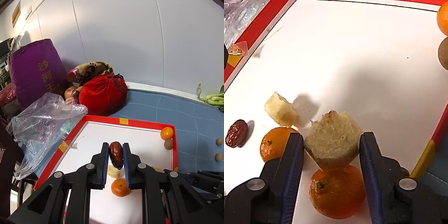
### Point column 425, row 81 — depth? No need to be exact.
about 0.16 metres

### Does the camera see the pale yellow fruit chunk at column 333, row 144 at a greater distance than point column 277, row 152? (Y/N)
N

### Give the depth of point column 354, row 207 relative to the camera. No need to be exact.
about 0.13 metres

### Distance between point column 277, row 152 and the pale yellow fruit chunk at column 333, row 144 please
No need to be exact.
about 0.06 metres

